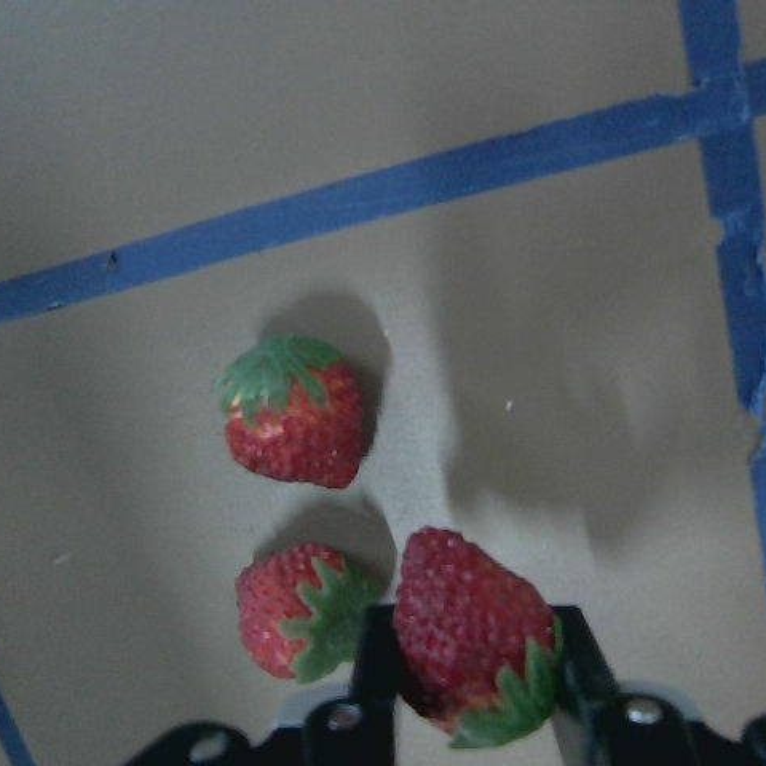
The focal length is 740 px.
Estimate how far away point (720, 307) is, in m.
0.15
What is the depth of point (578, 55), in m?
0.14
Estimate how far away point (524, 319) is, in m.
0.16
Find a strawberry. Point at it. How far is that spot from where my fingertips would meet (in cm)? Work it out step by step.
Where the fingertips would meet: pixel (471, 652), depth ≈ 16.0 cm
Strawberry: pixel (291, 391), depth ≈ 15.1 cm
Ahead = object depth − fingertip depth = 15.1 − 16.0 = -0.9 cm
Right of the fingertips ≈ -3.8 cm
Down from the fingertips ≈ -5.6 cm
Straight-line distance = √(ahead² + right² + down²) = √((-0.9)² + (-3.8)² + (-5.6)²) = 6.8 cm
